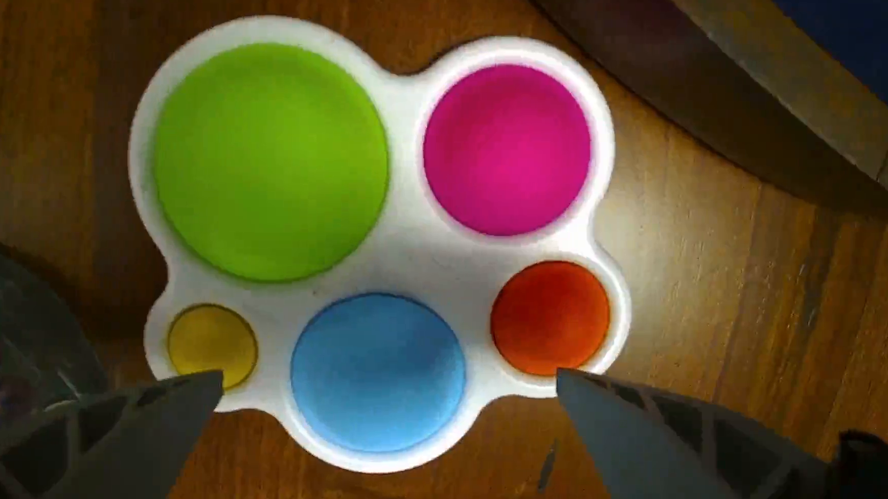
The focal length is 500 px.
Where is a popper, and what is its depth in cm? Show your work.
Pixel: (373, 236)
Edge pixels: (163, 258), (594, 222)
Apparent span = √((594 − 163)² + (258 − 222)²) = 433 px
Actual span ≈ 11.5 cm
Distance = focal length × actual span ÷ apparent span = 500 × 11.5 ÷ 433 = 13.3 cm
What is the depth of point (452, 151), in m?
0.124
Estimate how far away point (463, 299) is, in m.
0.132
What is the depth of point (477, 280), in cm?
13.1
